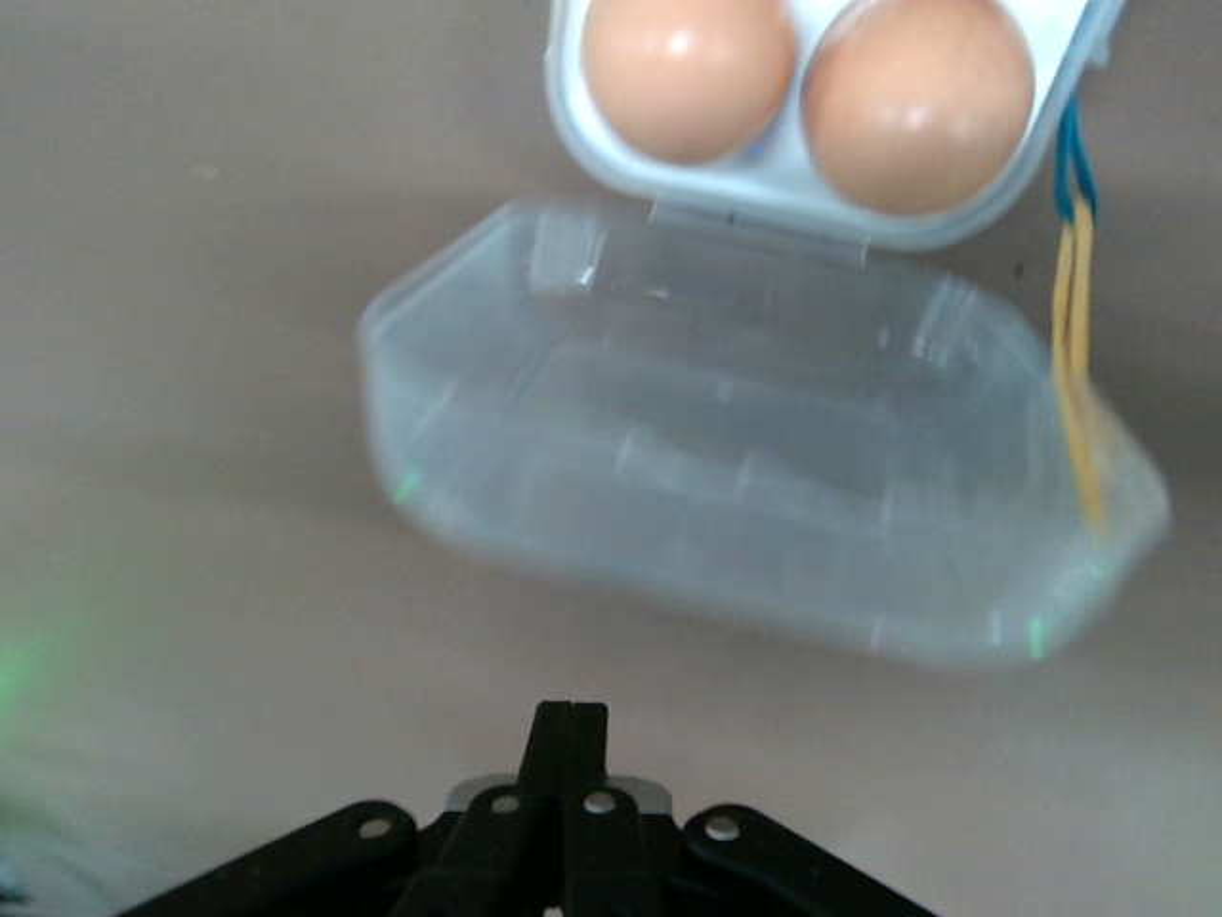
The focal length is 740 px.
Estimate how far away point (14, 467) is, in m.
0.296
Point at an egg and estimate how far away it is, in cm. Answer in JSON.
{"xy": [690, 77], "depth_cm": 14.1}
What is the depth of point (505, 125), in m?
0.195
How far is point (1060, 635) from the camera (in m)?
0.259
